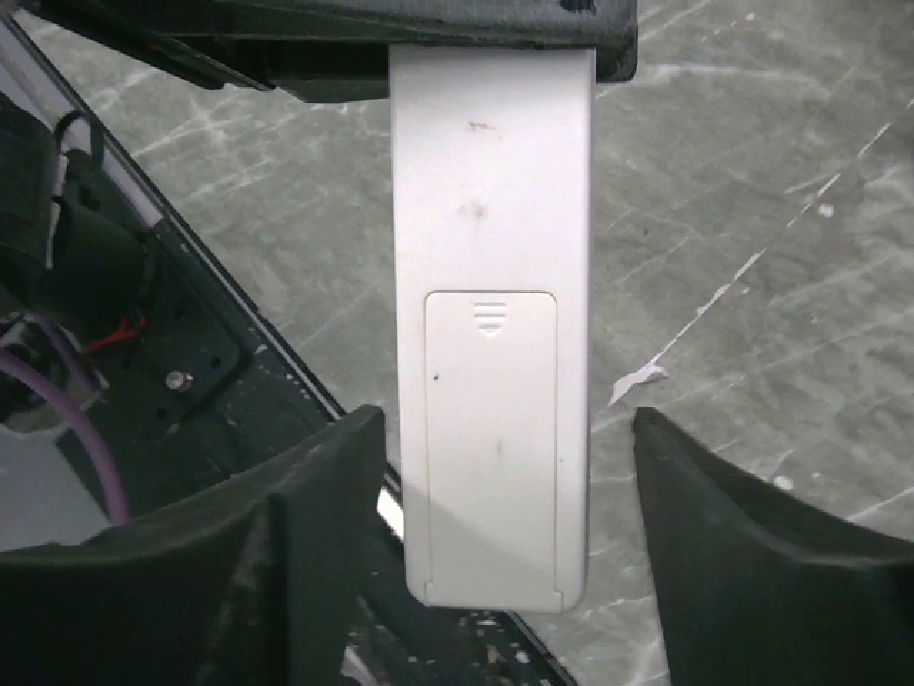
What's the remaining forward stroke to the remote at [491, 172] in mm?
8
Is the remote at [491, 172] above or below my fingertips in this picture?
Above.
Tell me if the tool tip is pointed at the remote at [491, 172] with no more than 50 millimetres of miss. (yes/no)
No.
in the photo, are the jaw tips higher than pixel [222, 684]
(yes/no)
Yes.
